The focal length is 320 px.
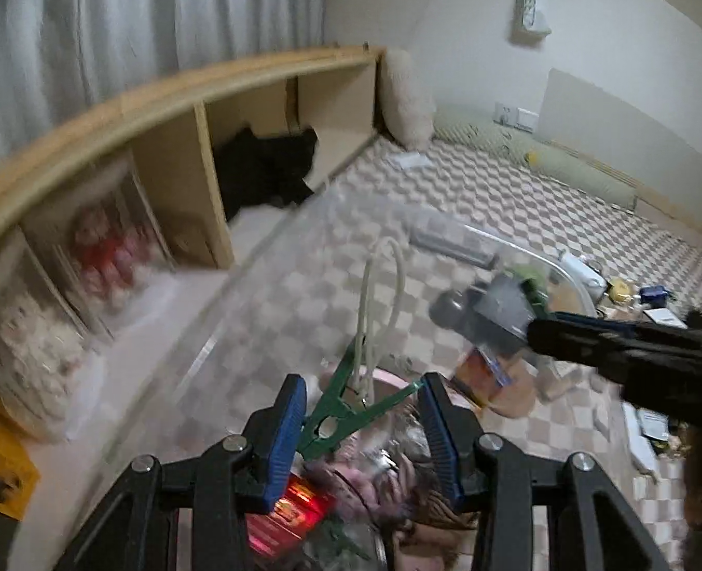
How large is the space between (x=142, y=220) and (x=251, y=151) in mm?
256

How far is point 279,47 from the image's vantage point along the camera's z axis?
0.778 metres

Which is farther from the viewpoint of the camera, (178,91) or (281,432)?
(178,91)

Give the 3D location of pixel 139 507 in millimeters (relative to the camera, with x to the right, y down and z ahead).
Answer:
(-52, 52, 49)

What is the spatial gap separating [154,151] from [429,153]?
2.707ft

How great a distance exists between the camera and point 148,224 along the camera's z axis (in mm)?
365

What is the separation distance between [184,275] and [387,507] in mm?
410

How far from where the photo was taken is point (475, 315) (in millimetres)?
474

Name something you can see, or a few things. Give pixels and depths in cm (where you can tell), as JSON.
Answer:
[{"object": "red packet", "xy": [285, 512], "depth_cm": 19.5}, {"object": "black bar", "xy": [648, 351]}, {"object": "green clothes peg", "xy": [349, 408]}]

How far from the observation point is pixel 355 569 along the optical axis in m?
0.171

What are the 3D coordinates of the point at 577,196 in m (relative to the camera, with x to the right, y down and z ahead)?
(0.781, -0.320, 0.872)

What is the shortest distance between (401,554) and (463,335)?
32.2 cm

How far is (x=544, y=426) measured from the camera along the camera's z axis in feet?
1.118

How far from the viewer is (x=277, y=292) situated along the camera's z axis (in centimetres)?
45.5

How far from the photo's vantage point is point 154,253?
0.395 metres

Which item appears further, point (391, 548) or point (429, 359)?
point (429, 359)

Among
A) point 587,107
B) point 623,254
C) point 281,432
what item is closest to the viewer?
point 281,432

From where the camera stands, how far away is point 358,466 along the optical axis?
0.268 m
